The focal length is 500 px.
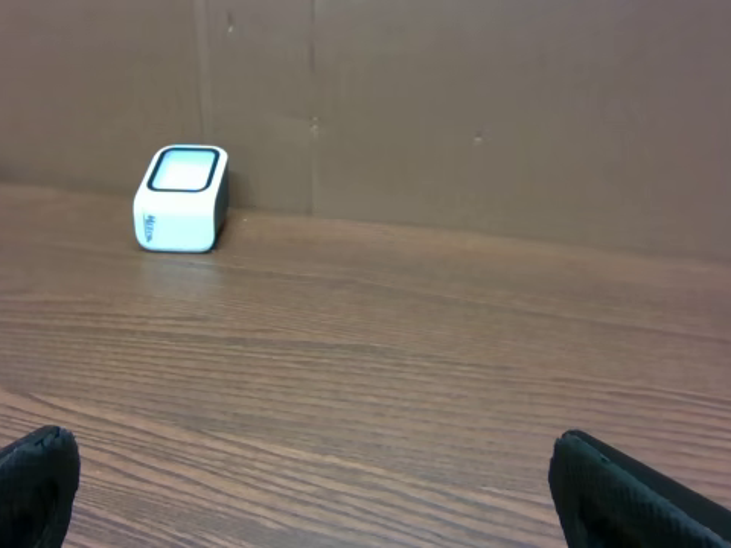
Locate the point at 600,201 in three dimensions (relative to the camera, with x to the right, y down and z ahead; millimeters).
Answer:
(262, -81, 580)

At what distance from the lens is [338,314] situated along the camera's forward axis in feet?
1.48

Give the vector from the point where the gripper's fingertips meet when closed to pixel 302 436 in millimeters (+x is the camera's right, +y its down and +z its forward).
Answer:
(-33, 73, 229)

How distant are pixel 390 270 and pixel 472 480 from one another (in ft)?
0.86

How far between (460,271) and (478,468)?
0.26 meters

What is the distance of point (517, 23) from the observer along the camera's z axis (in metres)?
0.51

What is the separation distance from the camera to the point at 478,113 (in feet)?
1.82

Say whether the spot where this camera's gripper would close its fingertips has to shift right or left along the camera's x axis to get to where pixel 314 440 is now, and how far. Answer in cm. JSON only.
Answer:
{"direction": "left", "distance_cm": 2.4}

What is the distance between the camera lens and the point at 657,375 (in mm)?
407

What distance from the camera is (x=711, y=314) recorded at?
1.612 ft

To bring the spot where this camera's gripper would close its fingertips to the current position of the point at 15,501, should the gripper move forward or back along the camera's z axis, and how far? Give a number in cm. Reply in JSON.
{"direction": "back", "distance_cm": 2.3}

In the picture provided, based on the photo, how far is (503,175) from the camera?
1.916 ft

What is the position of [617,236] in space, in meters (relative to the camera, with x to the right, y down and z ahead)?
(0.287, -0.043, 0.595)

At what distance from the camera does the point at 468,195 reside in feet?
1.97

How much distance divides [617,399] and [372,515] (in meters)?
0.21

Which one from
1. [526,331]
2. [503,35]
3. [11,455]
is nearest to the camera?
[11,455]

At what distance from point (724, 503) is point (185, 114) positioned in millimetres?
633

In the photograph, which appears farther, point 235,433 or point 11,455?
point 235,433

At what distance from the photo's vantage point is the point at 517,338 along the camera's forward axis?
1.434 ft

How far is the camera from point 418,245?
58.4 centimetres

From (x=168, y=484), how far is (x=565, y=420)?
10.45 inches

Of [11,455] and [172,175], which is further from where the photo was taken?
[172,175]

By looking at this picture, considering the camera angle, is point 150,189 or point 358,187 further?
point 358,187

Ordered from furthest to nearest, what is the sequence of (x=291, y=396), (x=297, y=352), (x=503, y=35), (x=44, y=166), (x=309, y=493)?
(x=44, y=166) > (x=503, y=35) > (x=297, y=352) > (x=291, y=396) > (x=309, y=493)

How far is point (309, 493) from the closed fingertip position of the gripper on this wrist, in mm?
214

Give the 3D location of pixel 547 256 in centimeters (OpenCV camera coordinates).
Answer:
(20.3, -2.0, 57.9)

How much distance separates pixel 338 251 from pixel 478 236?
17.7 cm
